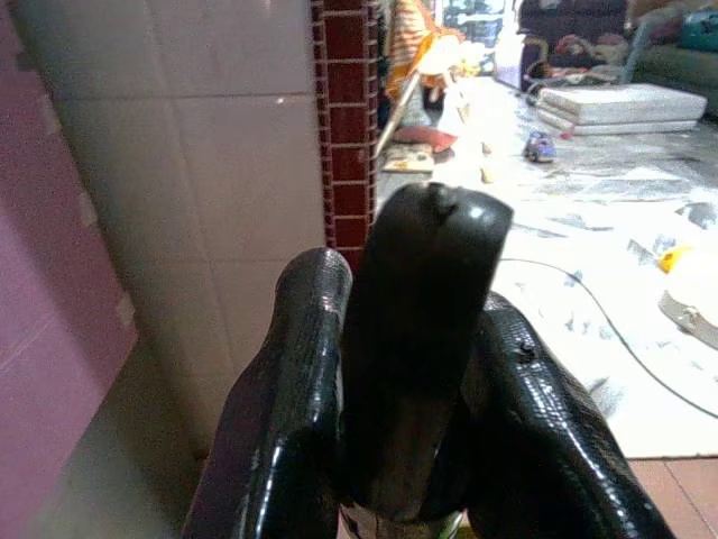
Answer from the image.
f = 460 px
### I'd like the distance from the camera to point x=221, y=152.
56.6cm

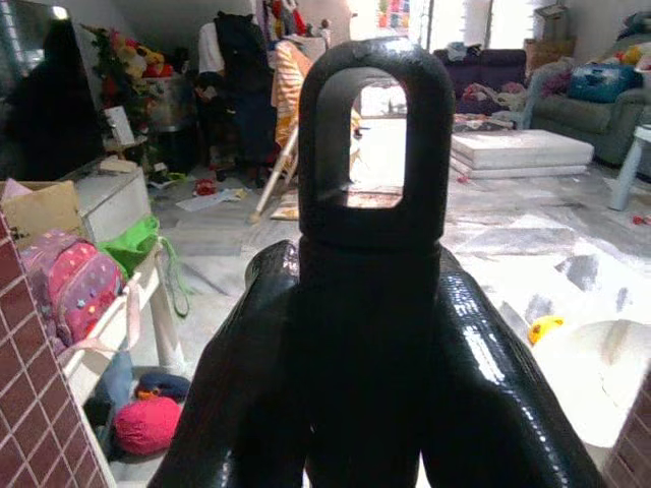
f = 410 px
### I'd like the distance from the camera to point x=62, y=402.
55.9cm

